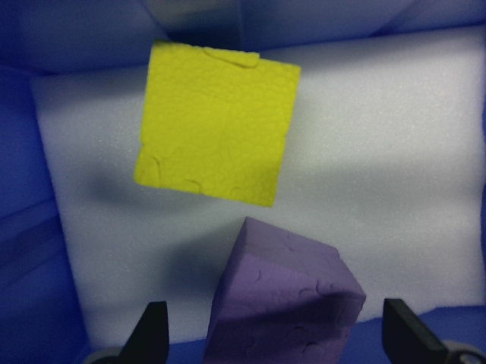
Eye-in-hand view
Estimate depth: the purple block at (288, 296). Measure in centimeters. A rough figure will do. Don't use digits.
Sixteen centimetres
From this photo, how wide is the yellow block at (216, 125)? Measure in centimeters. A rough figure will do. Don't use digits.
Six centimetres
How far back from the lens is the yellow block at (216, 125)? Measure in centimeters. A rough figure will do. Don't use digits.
Fourteen centimetres
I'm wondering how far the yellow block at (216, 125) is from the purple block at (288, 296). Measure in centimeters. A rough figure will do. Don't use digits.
Eight centimetres
